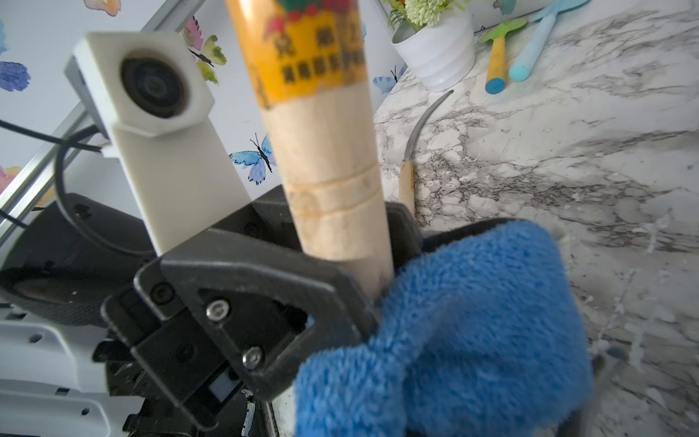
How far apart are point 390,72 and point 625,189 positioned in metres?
0.585

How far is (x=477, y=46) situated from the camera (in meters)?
0.464

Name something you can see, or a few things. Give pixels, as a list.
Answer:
- blue rag (454, 321)

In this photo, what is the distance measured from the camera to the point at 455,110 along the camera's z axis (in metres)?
0.409

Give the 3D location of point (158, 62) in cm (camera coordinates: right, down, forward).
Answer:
(-6.7, -5.0, 8.5)

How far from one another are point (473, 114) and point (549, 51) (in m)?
0.117

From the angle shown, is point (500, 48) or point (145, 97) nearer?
point (145, 97)

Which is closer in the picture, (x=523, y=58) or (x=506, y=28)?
(x=523, y=58)

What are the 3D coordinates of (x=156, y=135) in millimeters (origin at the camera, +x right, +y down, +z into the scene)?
(-70, -27, 88)

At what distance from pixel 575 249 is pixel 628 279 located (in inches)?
1.42

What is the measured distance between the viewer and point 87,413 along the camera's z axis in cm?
22.7

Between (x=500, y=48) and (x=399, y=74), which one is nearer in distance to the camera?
(x=500, y=48)

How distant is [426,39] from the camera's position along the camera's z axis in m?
0.382

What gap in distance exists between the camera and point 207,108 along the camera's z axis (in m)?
0.097

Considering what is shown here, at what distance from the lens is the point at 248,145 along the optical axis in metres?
0.556

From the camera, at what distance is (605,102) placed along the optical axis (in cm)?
25.4

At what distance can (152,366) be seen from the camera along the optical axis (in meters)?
0.088

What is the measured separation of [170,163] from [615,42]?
452mm
